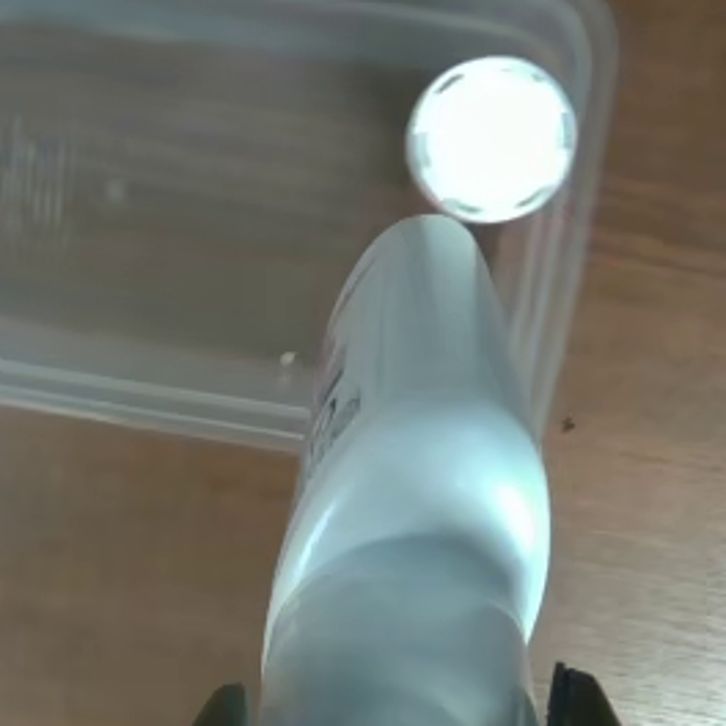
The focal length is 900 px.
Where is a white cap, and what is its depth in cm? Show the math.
Location: (493, 122)
Edge pixels: (431, 200), (551, 79)
Apparent span = sqrt((551 - 431)**2 + (200 - 79)**2) = 170 px
Actual span ~ 3.6 cm
Depth = focal length * actual span / apparent span = 900 * 3.6 / 170 = 19.1 cm
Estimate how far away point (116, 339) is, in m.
0.355
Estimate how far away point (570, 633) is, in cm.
35.7
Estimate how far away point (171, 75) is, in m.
0.336
